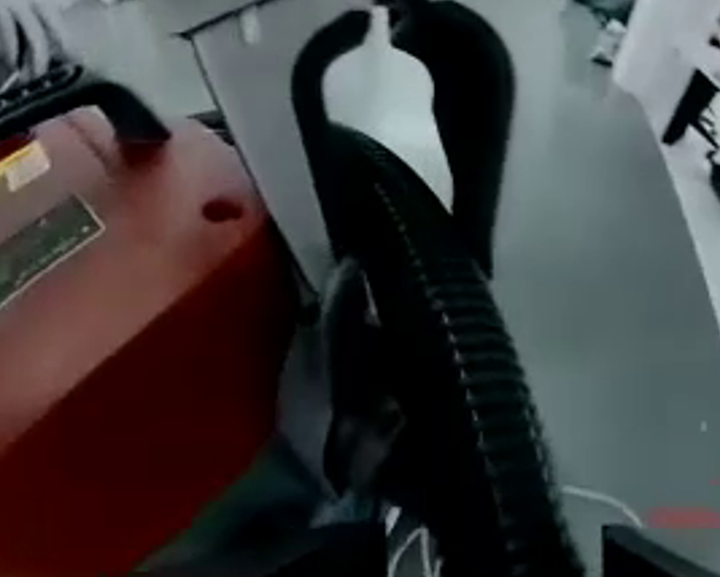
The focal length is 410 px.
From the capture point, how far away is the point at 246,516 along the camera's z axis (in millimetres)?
152

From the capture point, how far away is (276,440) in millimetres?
149

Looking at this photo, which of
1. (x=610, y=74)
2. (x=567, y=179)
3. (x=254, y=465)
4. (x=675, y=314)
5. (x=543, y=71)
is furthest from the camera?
(x=610, y=74)

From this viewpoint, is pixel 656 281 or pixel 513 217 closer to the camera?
pixel 513 217

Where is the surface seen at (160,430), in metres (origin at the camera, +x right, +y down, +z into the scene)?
(-0.056, 0.037, 0.111)

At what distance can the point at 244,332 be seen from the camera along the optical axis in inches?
4.95

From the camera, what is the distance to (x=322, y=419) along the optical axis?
0.449 ft

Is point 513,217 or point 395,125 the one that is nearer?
point 513,217

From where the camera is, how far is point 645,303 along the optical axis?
0.62 m

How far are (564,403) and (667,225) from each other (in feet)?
1.93

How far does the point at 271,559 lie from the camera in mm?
70

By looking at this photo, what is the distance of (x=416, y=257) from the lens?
4.48 inches

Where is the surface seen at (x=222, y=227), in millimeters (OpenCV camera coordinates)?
(-40, -18, 124)

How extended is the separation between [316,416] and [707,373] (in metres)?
0.71

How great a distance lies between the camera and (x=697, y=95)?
4.155 ft

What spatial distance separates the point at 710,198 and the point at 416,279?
4.933ft

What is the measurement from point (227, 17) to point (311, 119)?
0.04 meters

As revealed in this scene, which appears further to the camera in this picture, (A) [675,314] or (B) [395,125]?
(B) [395,125]

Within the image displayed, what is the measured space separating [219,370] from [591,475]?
20.25 inches

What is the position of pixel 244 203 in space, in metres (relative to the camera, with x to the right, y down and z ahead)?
(-0.036, -0.026, 0.132)

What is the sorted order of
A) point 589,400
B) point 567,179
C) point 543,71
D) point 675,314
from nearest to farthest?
1. point 543,71
2. point 589,400
3. point 675,314
4. point 567,179

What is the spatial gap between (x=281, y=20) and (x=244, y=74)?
0.66 inches

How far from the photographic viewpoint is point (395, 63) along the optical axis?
1393 mm
